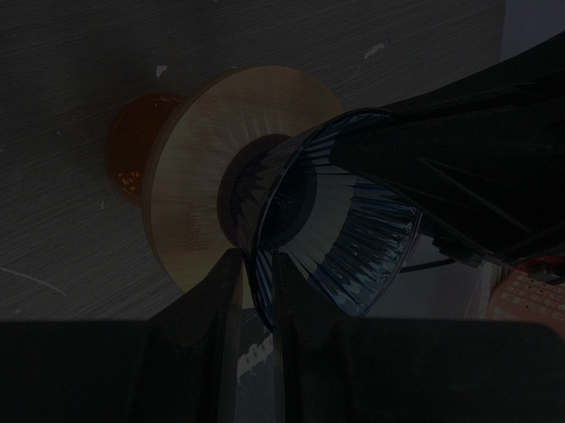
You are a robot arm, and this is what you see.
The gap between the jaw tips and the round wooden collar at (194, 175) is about 1.7 inches.
